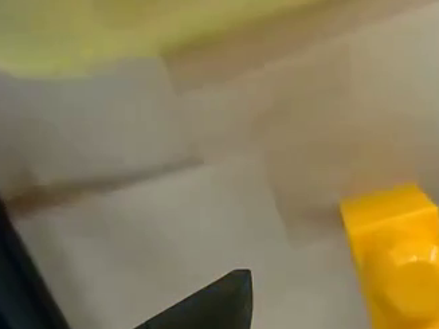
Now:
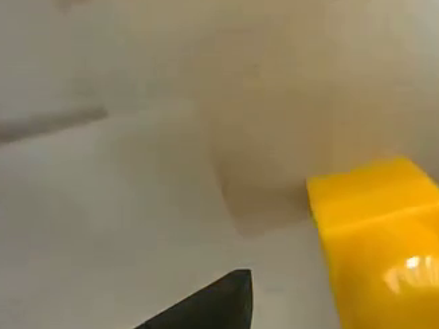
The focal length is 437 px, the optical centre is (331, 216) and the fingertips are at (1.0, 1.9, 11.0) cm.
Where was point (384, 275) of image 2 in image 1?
[391, 252]
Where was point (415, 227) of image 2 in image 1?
[413, 224]
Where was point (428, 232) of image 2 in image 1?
[422, 227]
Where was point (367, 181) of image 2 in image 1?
[384, 199]
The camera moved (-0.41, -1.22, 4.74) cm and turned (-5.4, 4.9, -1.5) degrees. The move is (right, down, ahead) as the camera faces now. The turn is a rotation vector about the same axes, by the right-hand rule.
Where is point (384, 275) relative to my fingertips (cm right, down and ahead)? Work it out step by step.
In image 1: (391, 252)
Lens distortion: small
Corrected for the turn = (391, 252) rotated by (5.4, -4.9, 1.5) degrees = (353, 212)
Parallax in y = 212 − 275 = -63 px
Pixels from centre = 212 − 216 = -4 px
Depth = (focal length × move down − pixels from centre × move ahead) ÷ parallax = (437 × (-1.22) − (-4) × 4.74) ÷ (-63) = (-533.14 − (-18.96)) ÷ (-63) = -514.18 ÷ (-63) = 8.2 cm
Right of the camera = (x − centre x) × depth ÷ focal length = (384 − 331) × 8.2 ÷ 437 = 1.0 cm
Down from the camera = (y − centre y) × depth ÷ focal length = (275 − 216) × 8.2 ÷ 437 = 1.1 cm
Offset = (right, down, depth) − fingertips = (1.0, 1.1, 8.2) − (1.0, 1.9, 11.0) = (0.0, -0.8, -2.8) cm
Would closing now pinch that exact spot? maybe
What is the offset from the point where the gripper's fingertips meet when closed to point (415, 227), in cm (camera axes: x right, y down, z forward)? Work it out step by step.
In image 1: (413, 224)
Lens distortion: small
Corrected for the turn = (413, 224) rotated by (5.4, -4.9, 1.5) degrees = (375, 185)
Parallax in y = 185 − 227 = -42 px
Pixels from centre = 185 − 216 = -31 px
Depth = (focal length × move down − pixels from centre × move ahead) ÷ parallax = (437 × (-1.22) − (-31) × 4.74) ÷ (-42) = (-533.14 − (-146.94)) ÷ (-42) = -386.2 ÷ (-42) = 9.2 cm
Right of the camera = (x − centre x) × depth ÷ focal length = (415 − 331) × 9.2 ÷ 437 = 1.8 cm
Down from the camera = (y − centre y) × depth ÷ focal length = (227 − 216) × 9.2 ÷ 437 = 0.2 cm
Offset = (right, down, depth) − fingertips = (1.8, 0.2, 9.2) − (1.0, 1.9, 11.0) = (0.8, -1.7, -1.8) cm
Would closing now pinch that exact spot? no
